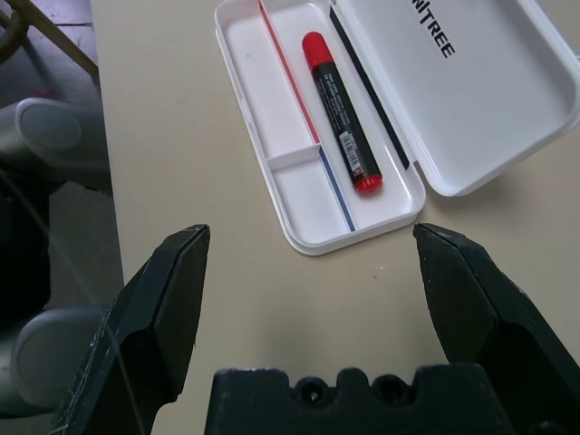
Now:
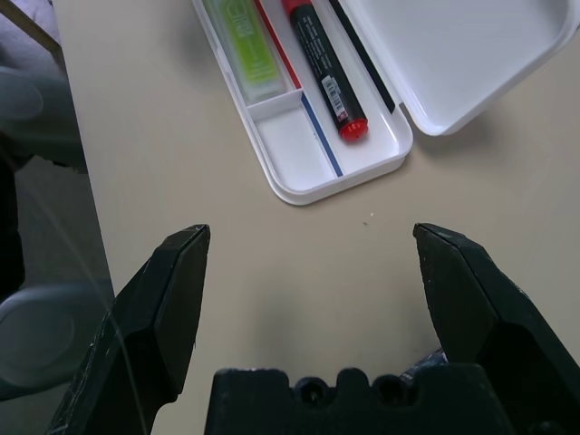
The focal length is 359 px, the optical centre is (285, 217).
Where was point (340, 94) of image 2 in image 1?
[356, 150]
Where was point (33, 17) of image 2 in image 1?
[78, 43]
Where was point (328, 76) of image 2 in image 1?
[346, 132]
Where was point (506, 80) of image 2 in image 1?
[517, 153]
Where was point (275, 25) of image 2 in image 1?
[297, 79]
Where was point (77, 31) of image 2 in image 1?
[115, 79]
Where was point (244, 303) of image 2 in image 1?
[253, 349]
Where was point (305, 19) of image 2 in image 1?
[327, 76]
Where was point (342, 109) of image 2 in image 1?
[357, 164]
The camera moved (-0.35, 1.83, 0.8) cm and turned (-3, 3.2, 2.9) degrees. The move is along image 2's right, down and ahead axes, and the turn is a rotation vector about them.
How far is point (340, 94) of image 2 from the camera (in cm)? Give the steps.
Match in image 1: (356, 150)
Lens distortion: small
Without the rotation = (356, 150) rotated by (3, -3.2, -2.9) degrees = (332, 128)
Disparity in y = 128 - 94 = 34 px
Pixels from centre = 128 - 217 = -89 px
Depth = (focal length * move down - pixels from centre * move ahead) / disparity = (359 * 1.83 - (-89) * 0.8) / 34 = (656.97 - (-71.2)) / 34 = 728.17 / 34 = 21.4 cm
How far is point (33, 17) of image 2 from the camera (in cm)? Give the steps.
Match in image 1: (78, 43)
Lens distortion: small
Without the rotation = (78, 43) rotated by (3, -3.2, -2.9) degrees = (34, 24)
Disparity in y = 24 - 17 = 7 px, too small to triangulate
Depth by eye ≈ 125.3 cm
